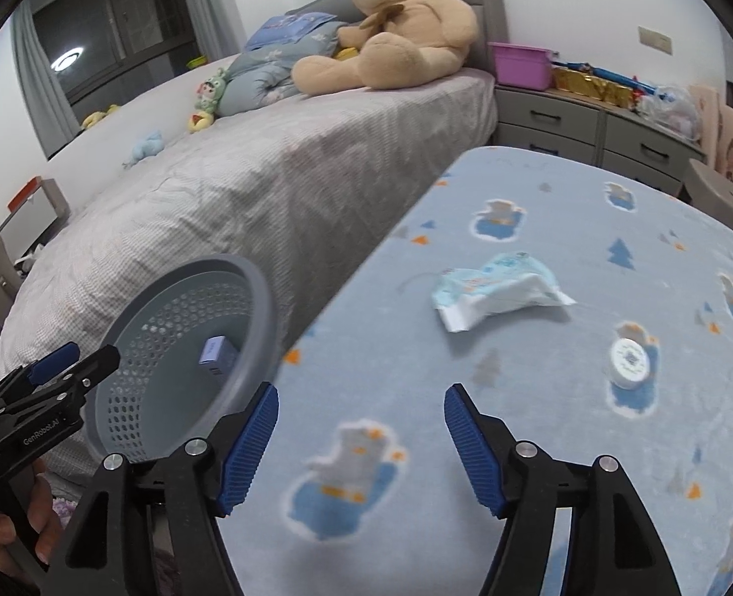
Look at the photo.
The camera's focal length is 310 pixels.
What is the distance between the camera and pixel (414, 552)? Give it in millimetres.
The z-distance from the camera to pixel (414, 552) is 125 mm.

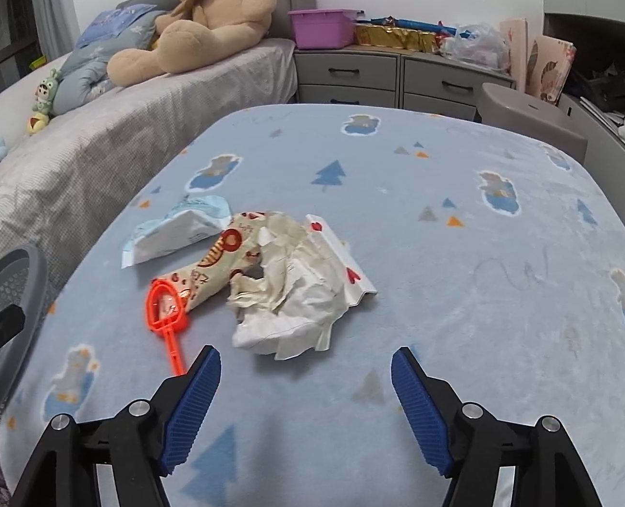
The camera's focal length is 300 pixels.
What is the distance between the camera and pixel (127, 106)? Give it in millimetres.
The z-distance from the camera to pixel (127, 106) is 555 mm.

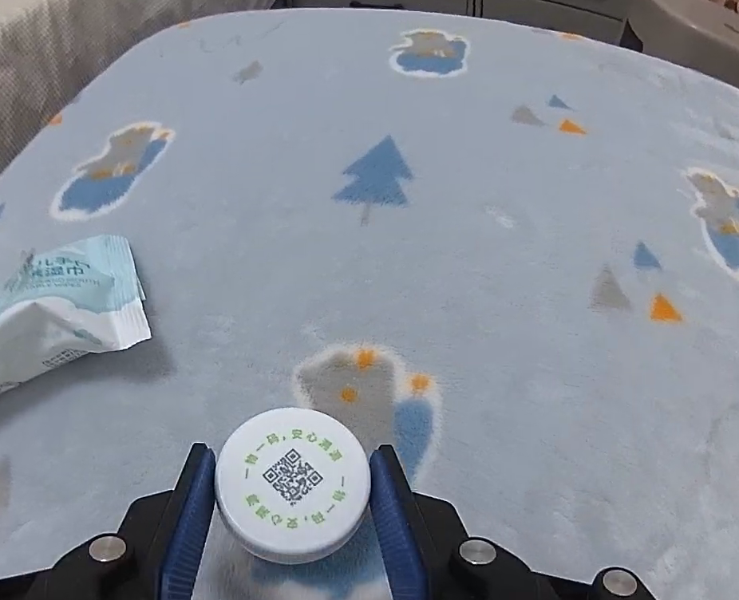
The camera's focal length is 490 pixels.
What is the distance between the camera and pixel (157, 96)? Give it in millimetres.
The z-distance from the camera to pixel (157, 96) is 295 mm.

